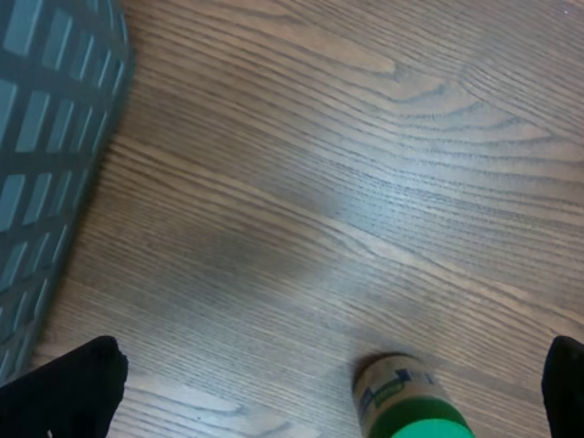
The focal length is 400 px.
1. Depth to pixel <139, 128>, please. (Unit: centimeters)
roughly 28.7 cm
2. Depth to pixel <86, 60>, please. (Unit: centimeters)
roughly 19.7 cm
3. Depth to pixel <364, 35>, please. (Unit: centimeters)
roughly 27.9 cm
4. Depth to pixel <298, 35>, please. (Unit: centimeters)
roughly 27.9 cm
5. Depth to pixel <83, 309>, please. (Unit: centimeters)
roughly 30.3 cm
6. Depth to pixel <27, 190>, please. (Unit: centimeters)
roughly 18.9 cm
